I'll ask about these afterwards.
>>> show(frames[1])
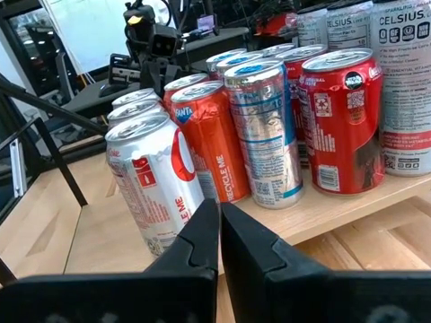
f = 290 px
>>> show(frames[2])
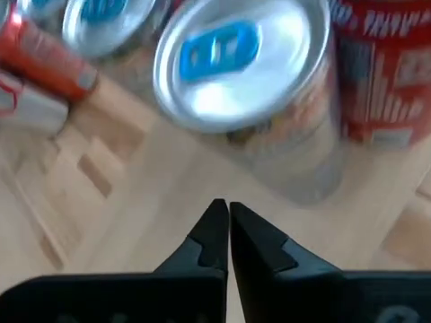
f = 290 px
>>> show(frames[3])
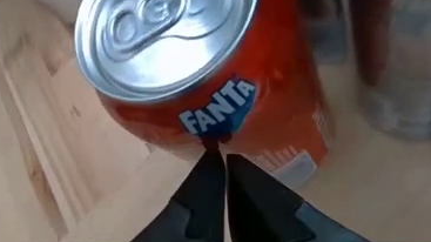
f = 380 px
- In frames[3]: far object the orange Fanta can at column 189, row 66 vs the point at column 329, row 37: The point at column 329, row 37
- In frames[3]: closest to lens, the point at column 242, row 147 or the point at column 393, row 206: The point at column 242, row 147
